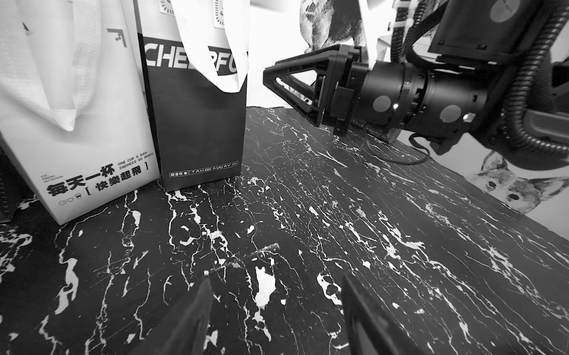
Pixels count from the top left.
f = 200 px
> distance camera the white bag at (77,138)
It's 20.2 cm away.
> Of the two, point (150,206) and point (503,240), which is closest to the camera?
It's point (150,206).
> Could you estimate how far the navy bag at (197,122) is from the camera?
Looks like 25.4 cm.
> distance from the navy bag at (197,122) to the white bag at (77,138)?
roughly 11.8 cm
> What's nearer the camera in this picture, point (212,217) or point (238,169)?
Point (212,217), by the look of it.
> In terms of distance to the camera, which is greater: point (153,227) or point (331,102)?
Farther: point (153,227)
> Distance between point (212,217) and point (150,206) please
The distance is about 8.3 cm.
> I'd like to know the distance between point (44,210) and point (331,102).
Close to 34.7 cm.
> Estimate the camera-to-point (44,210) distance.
About 23.5 cm from the camera.
